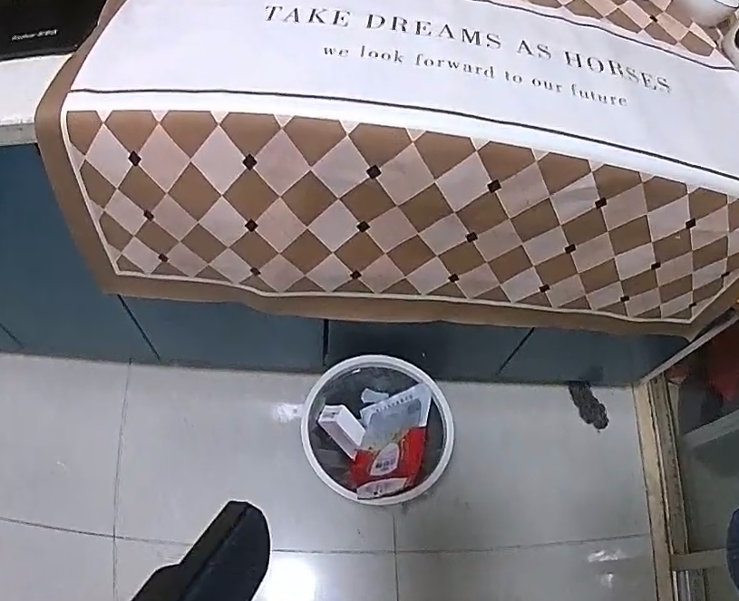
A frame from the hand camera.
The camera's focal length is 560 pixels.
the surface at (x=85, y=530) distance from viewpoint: 97.5 centimetres
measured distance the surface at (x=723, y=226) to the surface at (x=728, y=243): 4.0 centimetres
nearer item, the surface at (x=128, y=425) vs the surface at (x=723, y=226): the surface at (x=723, y=226)
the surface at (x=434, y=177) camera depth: 52.1 centimetres
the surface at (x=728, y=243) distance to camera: 56.9 centimetres
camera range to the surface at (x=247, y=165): 51.3 centimetres
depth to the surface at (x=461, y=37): 55.0 centimetres
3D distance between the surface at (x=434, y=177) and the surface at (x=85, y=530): 99.0 centimetres
